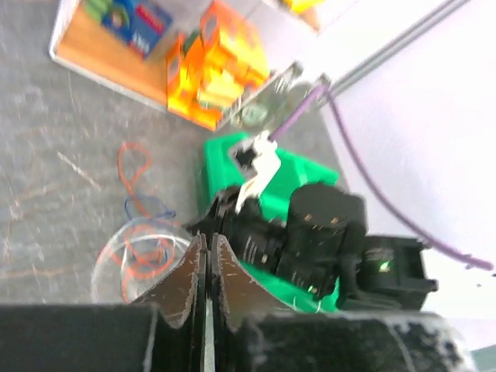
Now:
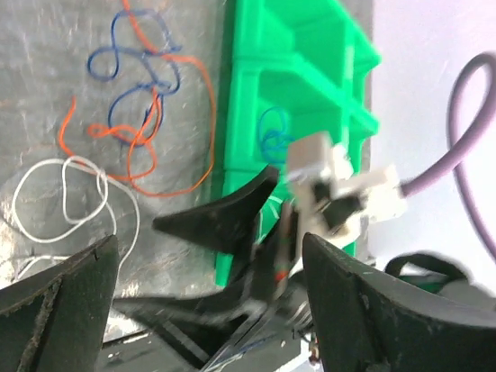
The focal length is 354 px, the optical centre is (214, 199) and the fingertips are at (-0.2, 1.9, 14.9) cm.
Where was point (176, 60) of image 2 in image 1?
[171, 219]
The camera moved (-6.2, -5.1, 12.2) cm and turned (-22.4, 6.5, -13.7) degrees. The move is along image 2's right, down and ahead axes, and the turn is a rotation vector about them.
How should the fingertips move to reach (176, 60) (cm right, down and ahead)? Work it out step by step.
Same point in image 1: (171, 219)
Lens distortion: small
With the camera's turn undone = (171, 219) rotated by (22.4, -6.5, 13.7) degrees = (139, 59)
Parallax in x = 139 - 176 = -37 px
Pixels from centre = 139 - 214 = -75 px
Depth = (focal length · move right - pixels from centre · move ahead) / parallax = (354 · (-6.2) - (-75) · 12.2) / (-37) = (-2194.8 - (-915)) / (-37) = -1279.8 / (-37) = 34.6 cm
Right of the camera = (x - centre x) · depth / focal length = (176 - 214) · 34.6 / 354 = -3.7 cm
Down from the camera = (y - centre y) · depth / focal length = (60 - 199) · 34.6 / 354 = -13.6 cm
Offset = (right, down, depth) - fingertips = (-3.7, -13.6, 34.6) - (-0.2, 1.9, 14.9) = (-3.5, -15.5, 19.7) cm
Would the fingertips close on that exact spot? no
